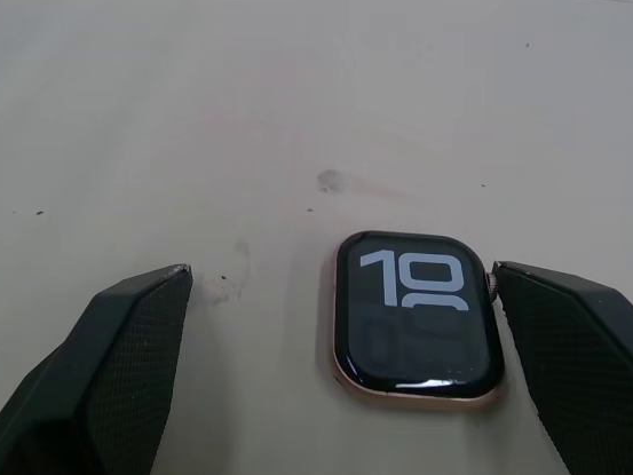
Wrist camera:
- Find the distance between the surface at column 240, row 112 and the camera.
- 14.4 cm
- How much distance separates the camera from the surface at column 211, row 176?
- 12.6 cm
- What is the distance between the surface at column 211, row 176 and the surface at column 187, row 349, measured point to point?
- 5.1 cm
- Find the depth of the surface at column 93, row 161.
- 12.5 cm
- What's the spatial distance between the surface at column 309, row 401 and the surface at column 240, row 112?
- 9.3 cm
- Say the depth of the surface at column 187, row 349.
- 9.6 cm
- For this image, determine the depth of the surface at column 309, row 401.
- 9.1 cm
